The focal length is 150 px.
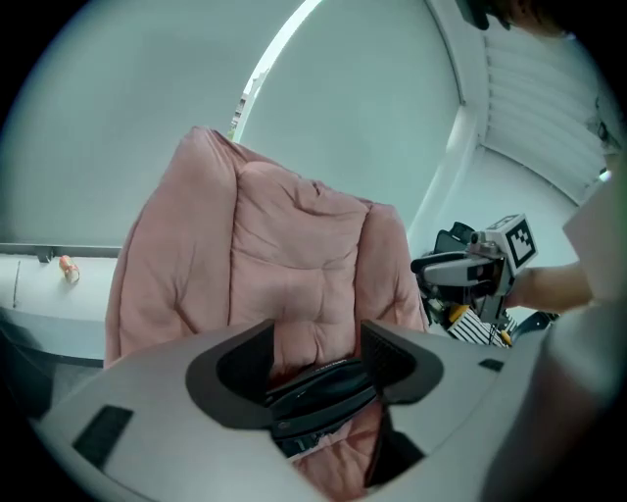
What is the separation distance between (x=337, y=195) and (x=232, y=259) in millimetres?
299

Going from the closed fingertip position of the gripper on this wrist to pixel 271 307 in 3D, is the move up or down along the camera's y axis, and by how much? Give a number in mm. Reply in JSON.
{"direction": "down", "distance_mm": 72}

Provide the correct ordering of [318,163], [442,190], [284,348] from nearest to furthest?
1. [284,348]
2. [318,163]
3. [442,190]

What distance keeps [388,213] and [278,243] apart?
0.37 metres

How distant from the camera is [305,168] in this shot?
520 millimetres

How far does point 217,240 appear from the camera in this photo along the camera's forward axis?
21.0 cm

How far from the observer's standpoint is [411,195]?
1.13 metres

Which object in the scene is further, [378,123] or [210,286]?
[378,123]

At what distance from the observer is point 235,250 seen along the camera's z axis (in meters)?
0.28

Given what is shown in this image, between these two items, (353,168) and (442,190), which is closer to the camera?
(353,168)

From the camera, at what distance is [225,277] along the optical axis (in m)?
0.24

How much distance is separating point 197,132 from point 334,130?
49.2 cm

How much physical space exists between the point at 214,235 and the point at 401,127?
1.03 metres

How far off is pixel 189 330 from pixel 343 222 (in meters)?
0.38

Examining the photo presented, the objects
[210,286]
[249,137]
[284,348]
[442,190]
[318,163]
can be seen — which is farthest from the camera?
[442,190]

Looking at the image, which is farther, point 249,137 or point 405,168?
point 405,168

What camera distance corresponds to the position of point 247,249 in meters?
0.28

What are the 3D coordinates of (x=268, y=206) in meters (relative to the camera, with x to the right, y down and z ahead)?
(-0.090, -0.088, 0.279)

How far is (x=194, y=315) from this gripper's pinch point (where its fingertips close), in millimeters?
185

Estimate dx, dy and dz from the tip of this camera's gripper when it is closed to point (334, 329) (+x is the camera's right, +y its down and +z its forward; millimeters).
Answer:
(48, 168, 271)

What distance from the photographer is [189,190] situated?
6.48 inches

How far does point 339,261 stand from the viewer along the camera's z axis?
16.08 inches

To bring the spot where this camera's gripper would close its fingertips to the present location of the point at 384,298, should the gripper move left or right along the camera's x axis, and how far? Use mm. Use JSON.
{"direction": "right", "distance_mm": 190}

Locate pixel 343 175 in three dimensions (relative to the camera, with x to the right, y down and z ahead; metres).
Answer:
(0.134, -0.347, 0.636)

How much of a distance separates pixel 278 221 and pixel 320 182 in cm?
18.4

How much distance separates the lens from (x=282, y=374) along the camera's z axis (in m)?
0.29

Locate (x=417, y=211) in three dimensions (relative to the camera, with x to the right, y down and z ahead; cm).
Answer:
(114.1, -43.6, 141.0)
